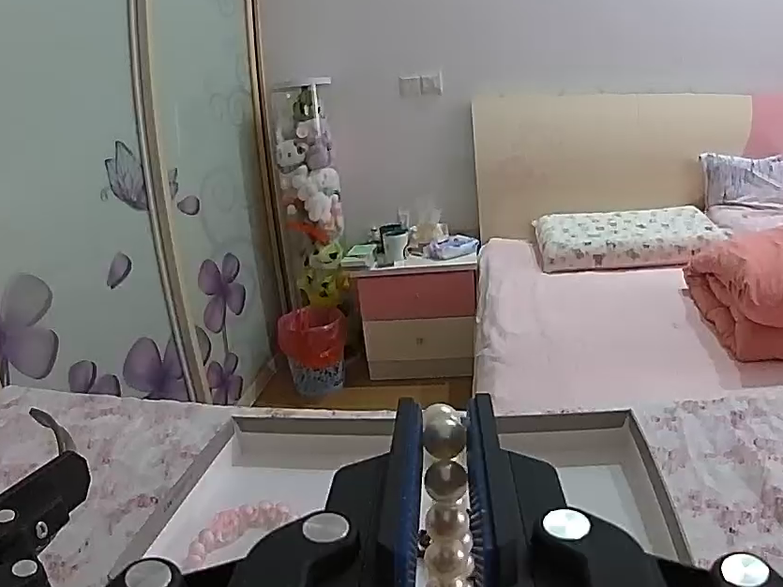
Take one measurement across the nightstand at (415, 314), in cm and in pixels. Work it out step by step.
Real span ≈ 46.3 cm
Edge pixels: (413, 256), (419, 377)
Span in the image = √((419 − 413)² + (377 − 256)²) = 121 px
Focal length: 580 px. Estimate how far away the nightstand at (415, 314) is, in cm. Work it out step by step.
Distance from the camera = focal length × real span ÷ span in the image = 580 × 46.3 ÷ 121 = 221.9 cm
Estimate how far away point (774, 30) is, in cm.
206.5
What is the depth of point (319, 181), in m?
2.197
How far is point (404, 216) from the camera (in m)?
2.399
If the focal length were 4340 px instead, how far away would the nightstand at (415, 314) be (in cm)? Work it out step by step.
Distance from the camera = focal length × real span ÷ span in the image = 4340 × 46.3 ÷ 121 = 1660.7 cm
